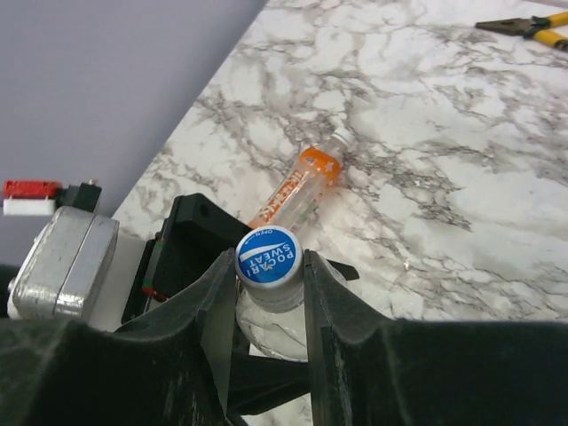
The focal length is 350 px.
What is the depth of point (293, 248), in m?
0.14
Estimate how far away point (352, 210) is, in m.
0.50
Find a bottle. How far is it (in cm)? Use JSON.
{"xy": [316, 170], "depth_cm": 47.0}
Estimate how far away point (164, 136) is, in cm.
73.0
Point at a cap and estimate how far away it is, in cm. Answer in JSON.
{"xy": [269, 253], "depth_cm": 14.0}
